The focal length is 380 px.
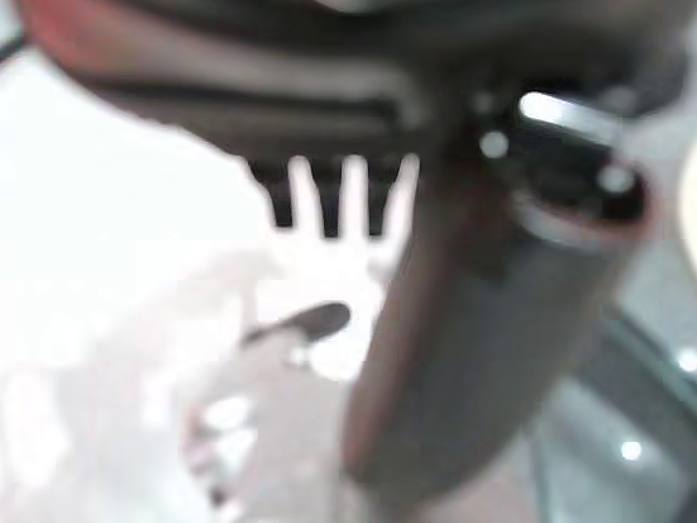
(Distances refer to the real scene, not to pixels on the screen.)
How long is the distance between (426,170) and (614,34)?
1.06 inches

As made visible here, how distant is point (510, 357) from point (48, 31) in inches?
2.80

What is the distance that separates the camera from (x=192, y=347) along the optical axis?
0.577 metres

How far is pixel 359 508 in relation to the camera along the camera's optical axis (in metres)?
0.098

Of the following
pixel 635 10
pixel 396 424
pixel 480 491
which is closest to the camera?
pixel 635 10

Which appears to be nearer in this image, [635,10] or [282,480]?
[635,10]

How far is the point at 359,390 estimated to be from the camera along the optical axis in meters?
0.084

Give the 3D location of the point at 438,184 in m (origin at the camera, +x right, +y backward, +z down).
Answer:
(0.013, -0.057, -0.011)

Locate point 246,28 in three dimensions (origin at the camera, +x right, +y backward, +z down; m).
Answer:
(-0.011, -0.041, -0.024)

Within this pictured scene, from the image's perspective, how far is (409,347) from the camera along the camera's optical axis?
6.3 centimetres

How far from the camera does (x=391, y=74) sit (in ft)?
0.146

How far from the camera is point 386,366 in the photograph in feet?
0.231

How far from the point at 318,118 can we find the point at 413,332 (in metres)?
0.035

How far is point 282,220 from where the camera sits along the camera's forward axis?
0.585 ft

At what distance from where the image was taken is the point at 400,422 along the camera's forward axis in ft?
0.236

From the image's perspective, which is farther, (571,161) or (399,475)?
(399,475)

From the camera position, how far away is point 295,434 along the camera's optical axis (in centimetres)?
15.9

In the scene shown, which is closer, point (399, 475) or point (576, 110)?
point (576, 110)

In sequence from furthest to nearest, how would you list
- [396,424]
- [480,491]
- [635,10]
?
[480,491], [396,424], [635,10]

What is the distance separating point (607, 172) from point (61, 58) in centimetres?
7.1

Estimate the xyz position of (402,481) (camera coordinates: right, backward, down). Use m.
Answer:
(0.012, -0.083, 0.049)

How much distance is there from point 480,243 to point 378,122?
21mm

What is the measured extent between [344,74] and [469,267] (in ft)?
0.093
